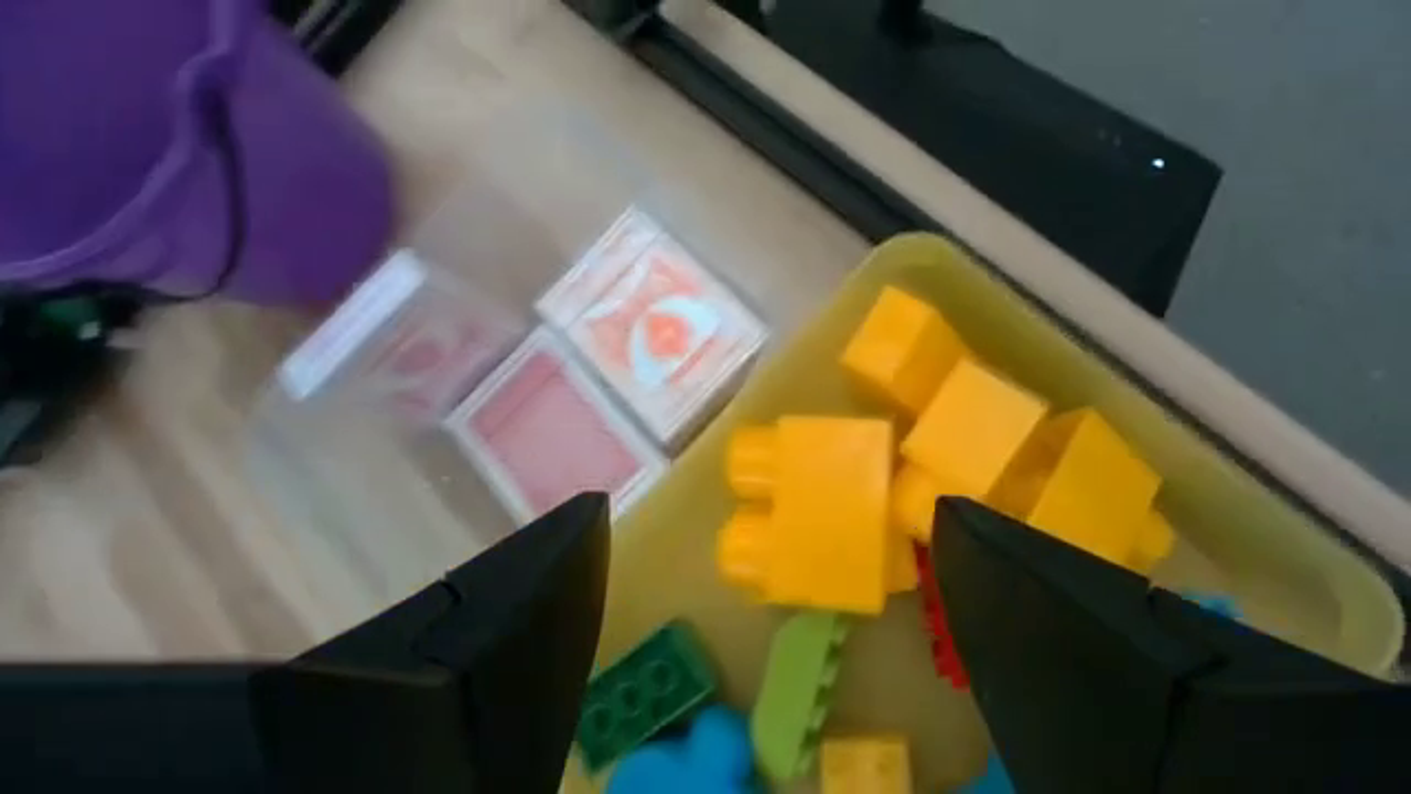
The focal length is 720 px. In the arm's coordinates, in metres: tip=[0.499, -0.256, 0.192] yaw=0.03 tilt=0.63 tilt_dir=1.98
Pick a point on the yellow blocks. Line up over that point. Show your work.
Yellow blocks: pixel (838, 506)
Going straight down, the gripper lands at: (844, 541)
Error right in the picture ≈ -0.002 m
Error up in the picture ≈ 0.011 m
Picture right, in the arm's axes = (cos(yaw), sin(yaw)) = (cos(0.03), sin(0.03)) = (1.000, 0.030)
Picture up, in the arm's axes = (-sin(yaw), cos(yaw)) = (-0.030, 1.000)
Move = error right × picture right + error up × picture up = -0.002 × (1.000, 0.030) + 0.011 × (-0.030, 1.000) = (-0.002, 0.011) m
New position = tip + move = (0.499, -0.256) + (-0.002, 0.011) = (0.497, -0.245) m
Length of the move = √((-0.002)² + 0.011²) = 0.011 m
Already lined up (within 0.02 m)? 0.011 < 0.02, so yes
